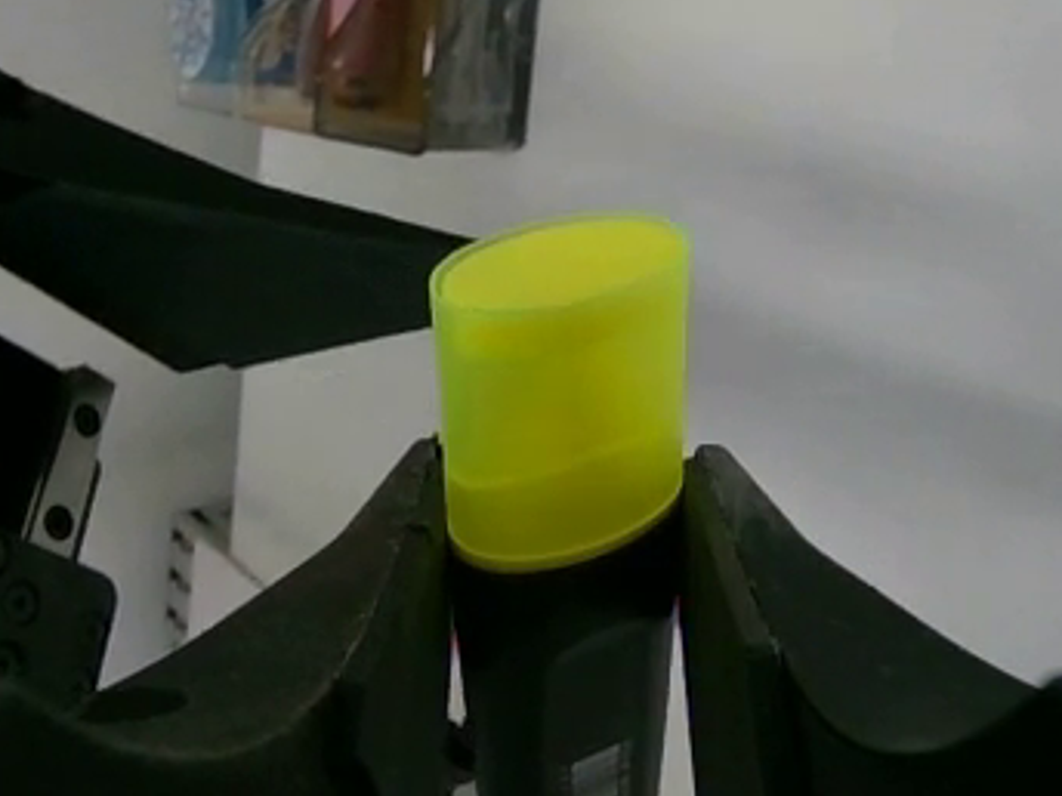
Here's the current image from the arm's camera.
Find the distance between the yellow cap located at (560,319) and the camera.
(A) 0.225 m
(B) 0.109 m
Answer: B
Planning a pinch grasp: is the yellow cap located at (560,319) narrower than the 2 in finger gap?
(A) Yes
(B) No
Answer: A
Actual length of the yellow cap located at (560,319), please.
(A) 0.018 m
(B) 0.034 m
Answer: B
